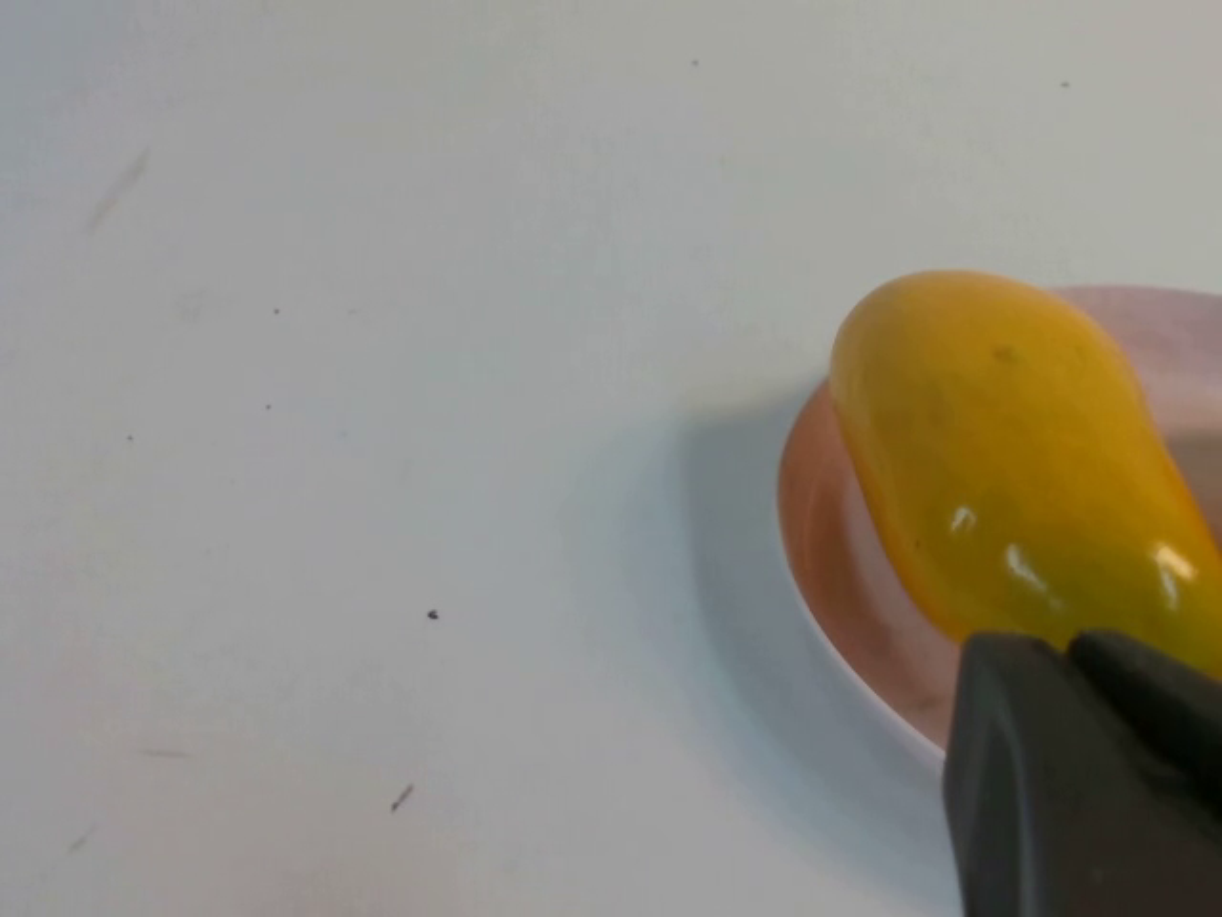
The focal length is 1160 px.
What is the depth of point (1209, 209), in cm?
40.2
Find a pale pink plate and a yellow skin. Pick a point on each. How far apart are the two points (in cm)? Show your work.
Pale pink plate: pixel (884, 644), depth ≈ 26.5 cm
Yellow skin: pixel (1033, 507), depth ≈ 21.6 cm
Gap in the image plane ≈ 3.6 cm
Depth gap = 26.5 - 21.6 = 4.9 cm
Total distance = √(gap in the image plane² + depth gap²) = √(3.6² + 4.9²) = 6.1 cm
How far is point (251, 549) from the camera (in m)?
0.302
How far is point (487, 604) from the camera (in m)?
0.284
